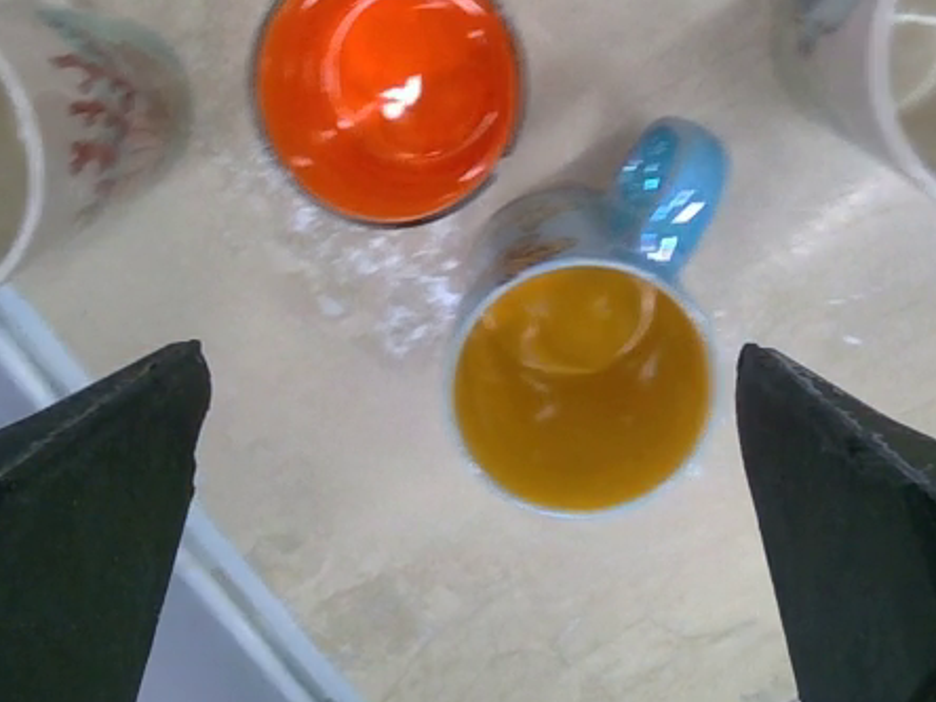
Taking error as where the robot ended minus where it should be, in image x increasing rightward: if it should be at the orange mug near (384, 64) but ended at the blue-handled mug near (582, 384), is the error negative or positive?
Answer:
positive
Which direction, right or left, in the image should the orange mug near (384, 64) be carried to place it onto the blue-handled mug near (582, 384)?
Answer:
right
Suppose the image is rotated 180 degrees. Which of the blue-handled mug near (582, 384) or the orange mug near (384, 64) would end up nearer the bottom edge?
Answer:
the orange mug
